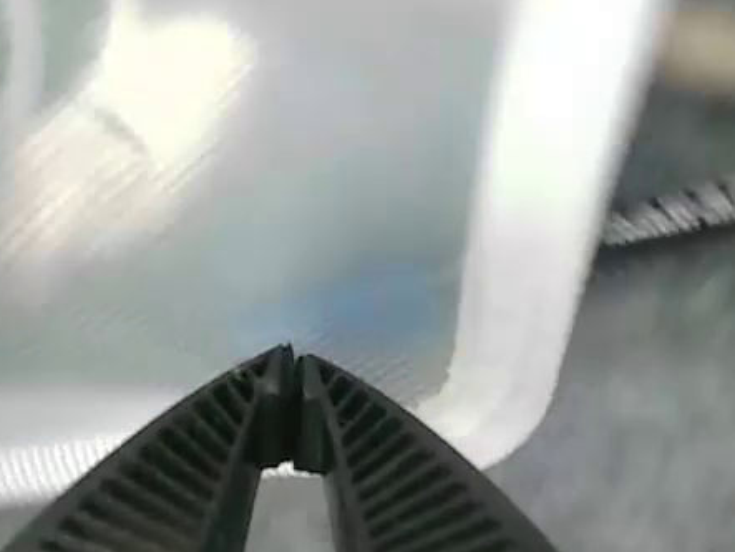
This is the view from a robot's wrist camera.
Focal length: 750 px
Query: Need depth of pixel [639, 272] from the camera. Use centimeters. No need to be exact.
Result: 14
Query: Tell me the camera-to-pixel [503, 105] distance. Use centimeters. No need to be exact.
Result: 13
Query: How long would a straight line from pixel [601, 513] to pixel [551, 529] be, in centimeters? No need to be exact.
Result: 1
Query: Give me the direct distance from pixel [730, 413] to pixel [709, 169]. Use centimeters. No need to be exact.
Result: 5
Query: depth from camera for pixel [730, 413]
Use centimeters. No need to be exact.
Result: 15
